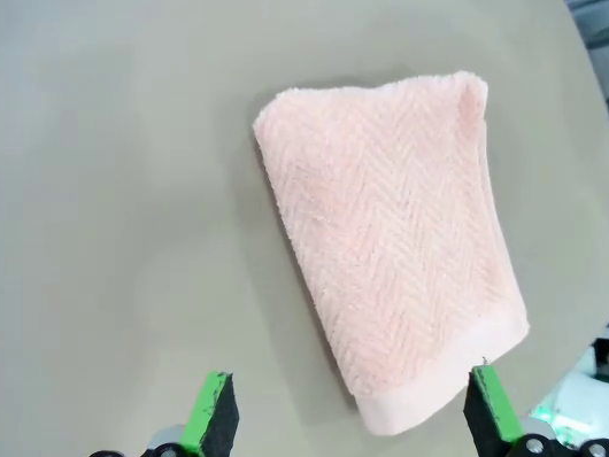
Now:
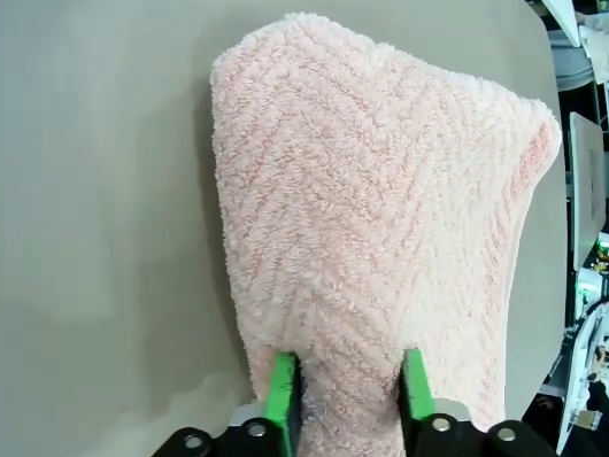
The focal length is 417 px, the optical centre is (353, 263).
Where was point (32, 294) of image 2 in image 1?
[220, 227]
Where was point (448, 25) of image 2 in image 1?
[438, 38]
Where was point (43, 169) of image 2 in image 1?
[217, 176]
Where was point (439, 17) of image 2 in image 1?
[429, 35]
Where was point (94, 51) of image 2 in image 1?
[227, 122]
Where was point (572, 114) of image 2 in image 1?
out of view
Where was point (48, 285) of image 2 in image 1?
[227, 223]
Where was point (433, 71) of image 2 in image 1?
[384, 92]
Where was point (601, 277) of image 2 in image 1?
out of view
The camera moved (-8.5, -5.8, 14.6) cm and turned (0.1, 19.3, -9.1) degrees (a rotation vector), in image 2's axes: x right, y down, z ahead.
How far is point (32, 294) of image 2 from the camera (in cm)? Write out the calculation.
Match in image 1: (220, 227)
Lens distortion: too large to triangulate
Estimated depth: about 10.2 cm
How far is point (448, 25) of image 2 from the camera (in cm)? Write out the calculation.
Match in image 1: (438, 38)
Lens distortion: too large to triangulate
Estimated depth: about 29.4 cm
